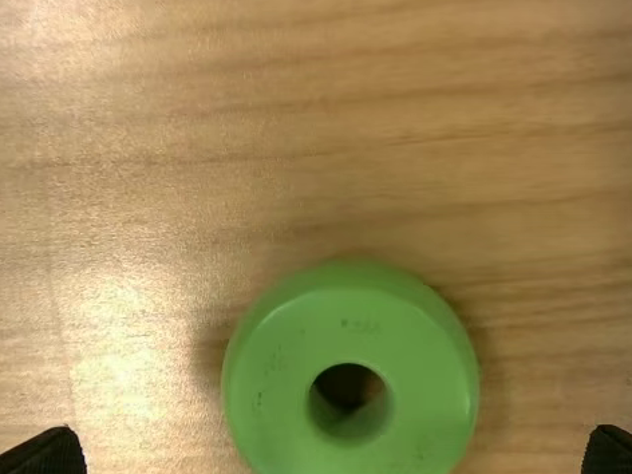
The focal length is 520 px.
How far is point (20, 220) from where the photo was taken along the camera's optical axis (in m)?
0.126

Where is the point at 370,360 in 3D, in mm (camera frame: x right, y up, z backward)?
(11, -24, -100)

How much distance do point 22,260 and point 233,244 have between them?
53mm

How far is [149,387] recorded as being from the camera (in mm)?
126

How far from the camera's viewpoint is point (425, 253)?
11.7 cm

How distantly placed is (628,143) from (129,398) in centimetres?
12.9

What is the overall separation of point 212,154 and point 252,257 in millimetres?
25

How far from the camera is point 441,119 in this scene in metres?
0.114

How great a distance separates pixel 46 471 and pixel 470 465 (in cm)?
9.0

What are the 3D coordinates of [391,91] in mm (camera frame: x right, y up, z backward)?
(16, 31, -114)

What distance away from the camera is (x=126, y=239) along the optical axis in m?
0.123

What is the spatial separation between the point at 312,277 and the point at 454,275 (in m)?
0.034

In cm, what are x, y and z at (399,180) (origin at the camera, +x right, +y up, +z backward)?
(1.9, 1.2, -11.6)

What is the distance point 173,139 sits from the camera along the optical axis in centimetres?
12.0

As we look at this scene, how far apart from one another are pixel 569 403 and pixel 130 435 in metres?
0.106

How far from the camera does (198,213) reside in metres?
0.121

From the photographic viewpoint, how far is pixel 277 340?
10.1cm

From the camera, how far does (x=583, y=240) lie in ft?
0.371
